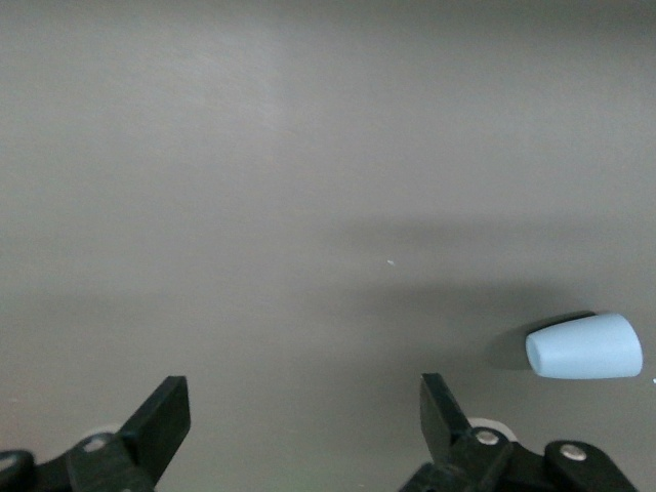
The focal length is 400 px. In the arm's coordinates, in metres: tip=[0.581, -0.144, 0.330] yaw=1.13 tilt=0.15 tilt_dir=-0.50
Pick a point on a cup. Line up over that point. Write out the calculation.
Cup: pixel (592, 347)
Spot straight below the gripper: (324, 237)
Offset right in the image ≈ 0.319 m
Offset up in the image ≈ -0.130 m
Image right, in the arm's axes = (cos(yaw), sin(yaw)) = (cos(1.13), sin(1.13)) = (0.427, 0.904)
Image up, in the arm's axes = (-sin(yaw), cos(yaw)) = (-0.904, 0.427)
Move = offset right × image right + offset up × image up = 0.319 × (0.427, 0.904) + (-0.130) × (-0.904, 0.427) = (0.254, 0.233) m
Goal = tip + move = (0.581, -0.144) + (0.254, 0.233) = (0.835, 0.089) m
Distance to move = √(0.254² + 0.233²) = 0.345 m
Already lined up (within 0.02 m)? 0.345 ≥ 0.02, so no
